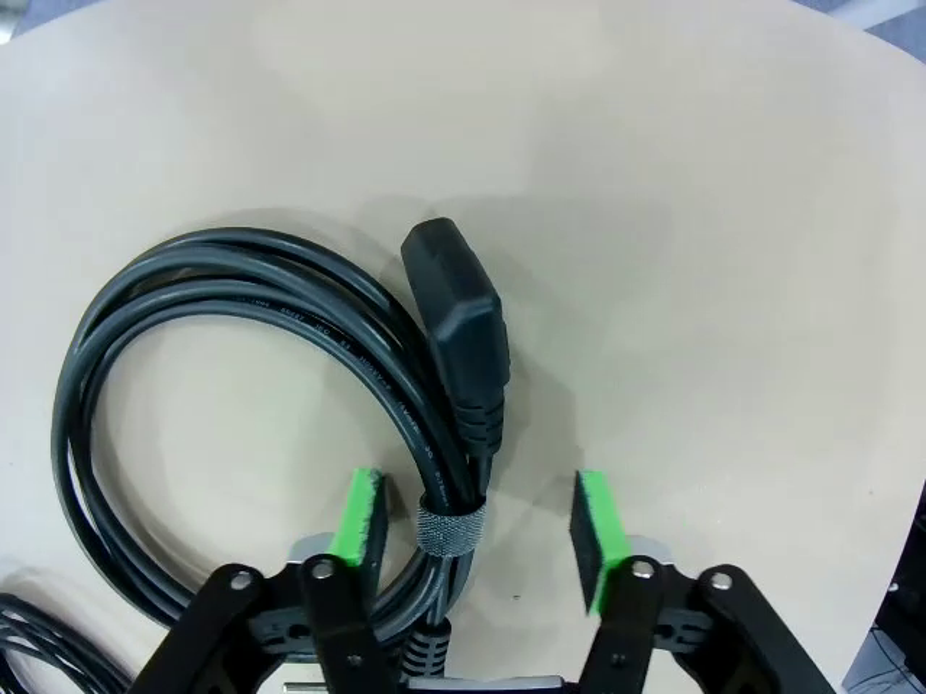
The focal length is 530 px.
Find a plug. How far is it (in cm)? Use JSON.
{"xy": [457, 300], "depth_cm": 10.7}
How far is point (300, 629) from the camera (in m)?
0.10
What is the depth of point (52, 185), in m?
0.13
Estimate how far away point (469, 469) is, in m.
0.14
